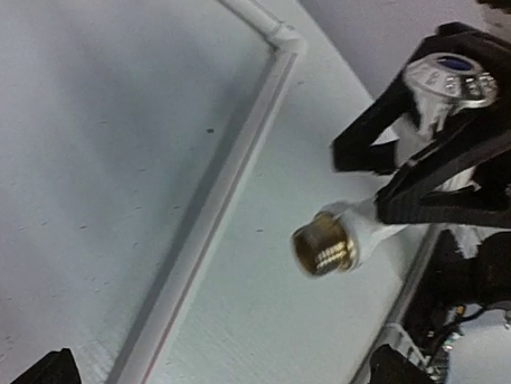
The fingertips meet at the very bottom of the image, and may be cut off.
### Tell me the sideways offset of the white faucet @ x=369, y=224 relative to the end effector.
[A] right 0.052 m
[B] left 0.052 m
A

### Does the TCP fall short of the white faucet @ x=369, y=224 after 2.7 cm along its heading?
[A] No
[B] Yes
B

